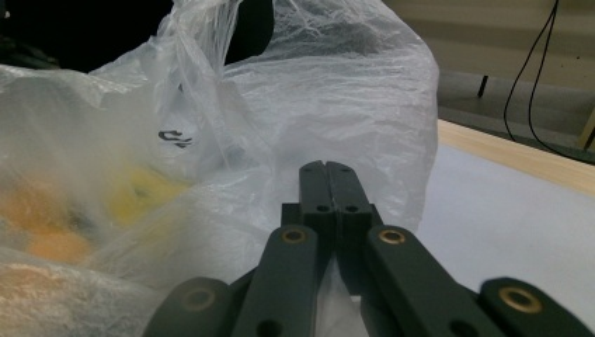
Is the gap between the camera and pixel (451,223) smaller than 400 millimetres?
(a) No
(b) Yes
b
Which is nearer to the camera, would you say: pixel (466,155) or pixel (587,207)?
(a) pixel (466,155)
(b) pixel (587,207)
b
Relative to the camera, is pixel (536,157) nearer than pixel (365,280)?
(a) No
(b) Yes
a
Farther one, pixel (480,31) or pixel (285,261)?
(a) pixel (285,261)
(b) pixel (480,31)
b
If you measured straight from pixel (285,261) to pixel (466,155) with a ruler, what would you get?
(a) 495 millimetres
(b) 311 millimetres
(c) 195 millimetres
b
